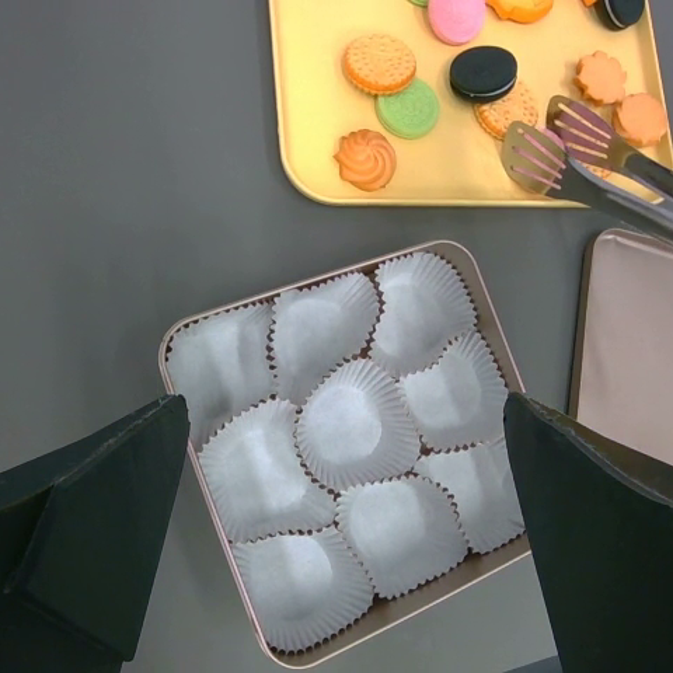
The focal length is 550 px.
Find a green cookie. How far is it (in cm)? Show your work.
Position in the image: (407, 112)
Endpoints: (401, 93), (421, 136)
Apparent span = sqrt((421 - 401)^2 + (136 - 93)^2) = 47 px
Real span: about 3.2 cm
Distance from the camera = focal length * real span / apparent span = 550 * 3.2 / 47 = 37.4 cm
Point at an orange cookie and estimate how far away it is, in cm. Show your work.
Position in the image: (379, 62)
Endpoints: (344, 64), (415, 64)
Apparent span = 415 - 344 = 71 px
Real span: about 4.8 cm
Distance from the camera = focal length * real span / apparent span = 550 * 4.8 / 71 = 37.2 cm
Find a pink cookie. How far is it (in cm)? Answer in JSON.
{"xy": [456, 20], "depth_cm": 37.7}
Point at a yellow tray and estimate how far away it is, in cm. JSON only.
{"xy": [450, 167], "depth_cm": 37.7}
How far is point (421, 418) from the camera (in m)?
0.32
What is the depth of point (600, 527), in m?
0.09
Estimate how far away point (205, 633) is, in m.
0.30
